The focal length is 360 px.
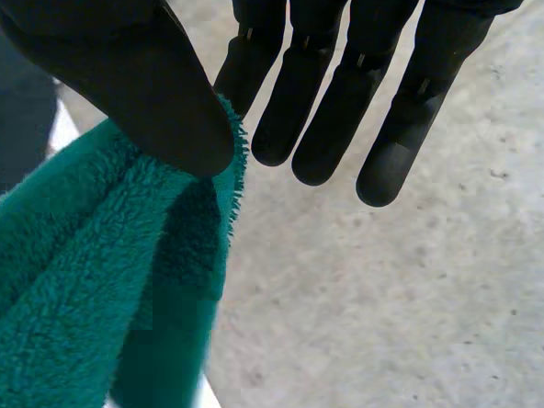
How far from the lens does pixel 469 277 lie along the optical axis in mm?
539

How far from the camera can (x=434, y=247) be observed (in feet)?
1.84

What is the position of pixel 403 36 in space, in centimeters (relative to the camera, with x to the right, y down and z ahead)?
(24.1, -30.7, 65.4)

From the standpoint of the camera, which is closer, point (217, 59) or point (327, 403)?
point (327, 403)

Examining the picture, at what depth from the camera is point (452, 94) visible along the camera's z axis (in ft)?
1.99

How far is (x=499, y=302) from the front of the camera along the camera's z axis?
1.711 feet

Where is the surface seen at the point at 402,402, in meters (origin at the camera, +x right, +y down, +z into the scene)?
(0.188, 0.285, 0.525)

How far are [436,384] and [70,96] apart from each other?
0.93m

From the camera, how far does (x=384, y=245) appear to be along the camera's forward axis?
0.58 m

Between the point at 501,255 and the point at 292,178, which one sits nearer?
the point at 501,255

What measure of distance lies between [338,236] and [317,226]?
3.9 cm

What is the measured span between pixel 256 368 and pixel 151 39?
0.60 m

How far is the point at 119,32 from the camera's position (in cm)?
6.4

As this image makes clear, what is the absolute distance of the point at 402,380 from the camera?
531 mm

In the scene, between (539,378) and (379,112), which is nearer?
(539,378)

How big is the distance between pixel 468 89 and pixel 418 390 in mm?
480

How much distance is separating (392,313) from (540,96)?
0.42m

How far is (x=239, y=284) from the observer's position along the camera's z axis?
0.63m

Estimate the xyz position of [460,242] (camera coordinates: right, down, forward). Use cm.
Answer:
(28.7, 5.8, 55.3)

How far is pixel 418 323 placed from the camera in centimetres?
54.3

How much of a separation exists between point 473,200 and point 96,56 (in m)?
0.60
